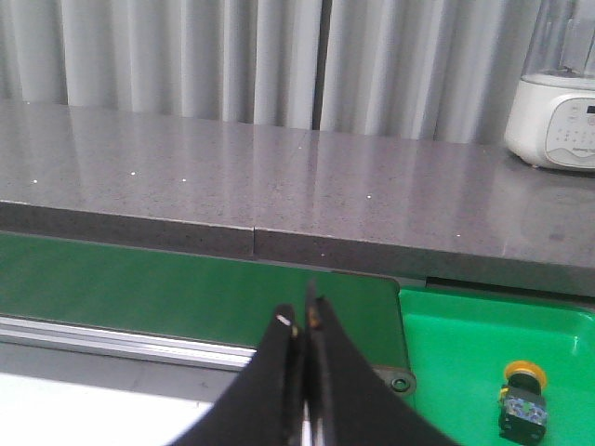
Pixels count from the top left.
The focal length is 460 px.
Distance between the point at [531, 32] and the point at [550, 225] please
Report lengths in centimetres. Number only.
60.2

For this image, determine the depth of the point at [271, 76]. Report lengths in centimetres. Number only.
115.6

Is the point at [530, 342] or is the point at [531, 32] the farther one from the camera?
point at [531, 32]

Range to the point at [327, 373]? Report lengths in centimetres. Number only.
8.0

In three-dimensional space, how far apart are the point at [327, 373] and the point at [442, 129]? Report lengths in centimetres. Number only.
117.7

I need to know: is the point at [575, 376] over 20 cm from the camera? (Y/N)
Y

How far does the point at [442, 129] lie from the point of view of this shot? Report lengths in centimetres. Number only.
117.1

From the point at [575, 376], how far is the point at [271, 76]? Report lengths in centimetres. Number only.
91.0

